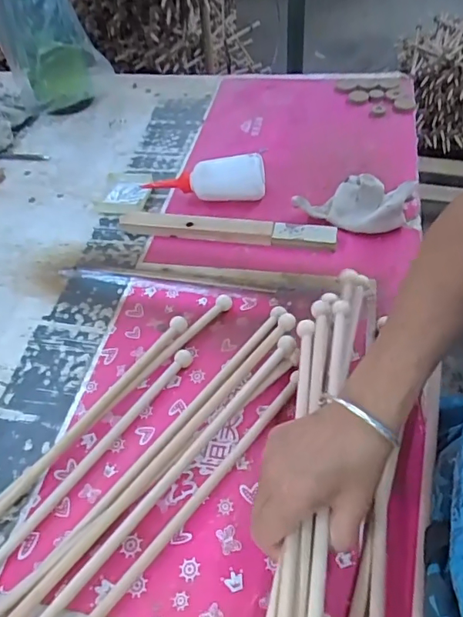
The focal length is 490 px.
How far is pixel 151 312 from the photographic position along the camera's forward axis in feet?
1.912

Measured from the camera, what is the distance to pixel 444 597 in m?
0.331

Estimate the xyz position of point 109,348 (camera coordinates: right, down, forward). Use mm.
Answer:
(-138, 45, 555)

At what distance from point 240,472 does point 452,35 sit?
187.5cm

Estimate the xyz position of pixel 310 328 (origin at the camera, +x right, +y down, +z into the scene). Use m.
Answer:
(0.077, 0.019, 0.476)

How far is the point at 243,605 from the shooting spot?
37.8cm

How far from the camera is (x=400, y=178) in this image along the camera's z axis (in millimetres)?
784

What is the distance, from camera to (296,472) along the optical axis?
13.53 inches

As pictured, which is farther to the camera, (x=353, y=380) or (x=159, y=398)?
(x=159, y=398)

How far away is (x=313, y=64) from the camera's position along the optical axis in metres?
2.314

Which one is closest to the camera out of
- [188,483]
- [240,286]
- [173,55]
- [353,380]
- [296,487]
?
[296,487]

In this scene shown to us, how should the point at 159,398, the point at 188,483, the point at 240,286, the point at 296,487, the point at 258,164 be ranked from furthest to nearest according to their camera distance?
1. the point at 258,164
2. the point at 240,286
3. the point at 159,398
4. the point at 188,483
5. the point at 296,487

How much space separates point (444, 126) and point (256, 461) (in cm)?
147.1

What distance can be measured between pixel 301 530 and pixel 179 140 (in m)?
0.659

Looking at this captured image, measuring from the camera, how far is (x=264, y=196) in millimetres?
689

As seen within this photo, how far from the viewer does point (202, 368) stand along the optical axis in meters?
0.523

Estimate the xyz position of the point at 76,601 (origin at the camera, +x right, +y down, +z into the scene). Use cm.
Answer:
(-12.2, 23.1, 38.9)

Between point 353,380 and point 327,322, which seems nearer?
point 353,380

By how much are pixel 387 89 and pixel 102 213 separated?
526mm

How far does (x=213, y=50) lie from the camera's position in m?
1.678

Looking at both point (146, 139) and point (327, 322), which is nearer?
point (327, 322)

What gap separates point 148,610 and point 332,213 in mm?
490

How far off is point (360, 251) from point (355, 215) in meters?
0.051
